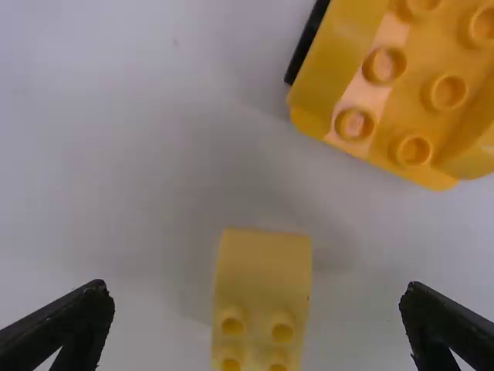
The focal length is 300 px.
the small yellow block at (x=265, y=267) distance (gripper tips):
10 mm
